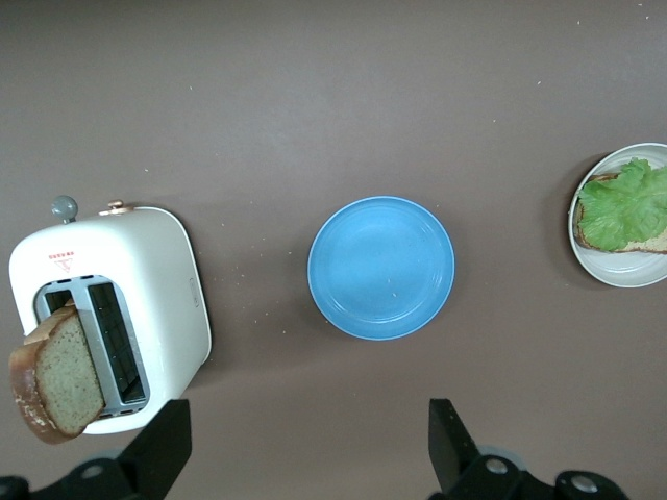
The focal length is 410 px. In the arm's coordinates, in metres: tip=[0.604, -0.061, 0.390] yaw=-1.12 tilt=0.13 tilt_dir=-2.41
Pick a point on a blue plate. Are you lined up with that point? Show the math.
Blue plate: at (380, 269)
Where the gripper would land: (318, 240)
Error right in the image ~ 0.086 m
Error up in the image ~ -0.046 m
Image right, in the arm's axes = (cos(yaw), sin(yaw)) = (cos(-1.12), sin(-1.12)) = (0.436, -0.900)
Image up, in the arm's axes = (-sin(yaw), cos(yaw)) = (0.900, 0.436)
Move = error right * image right + error up * image up = 0.086 * (0.436, -0.900) + (-0.046) * (0.900, 0.436) = (-0.004, -0.097) m
Goal = tip + move = (0.604, -0.061) + (-0.004, -0.097) = (0.600, -0.158) m
Length of the move = sqrt((-0.004)**2 + (-0.097)**2) = 0.097 m
Lined up (within 0.02 m)? 0.097 >= 0.02, so no
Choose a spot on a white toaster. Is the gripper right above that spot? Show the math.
White toaster: at (134, 282)
Where the gripper would land: (318, 240)
Error right in the image ~ -0.178 m
Error up in the image ~ -0.012 m
Image right, in the arm's axes = (cos(yaw), sin(yaw)) = (cos(-1.12), sin(-1.12)) = (0.436, -0.900)
Image up, in the arm's axes = (-sin(yaw), cos(yaw)) = (0.900, 0.436)
Move = error right * image right + error up * image up = -0.178 * (0.436, -0.900) + (-0.012) * (0.900, 0.436) = (-0.088, 0.155) m
Goal = tip + move = (0.604, -0.061) + (-0.088, 0.155) = (0.516, 0.094) m
Length of the move = sqrt((-0.088)**2 + 0.155**2) = 0.178 m
Lined up (within 0.02 m)? 0.178 >= 0.02, so no
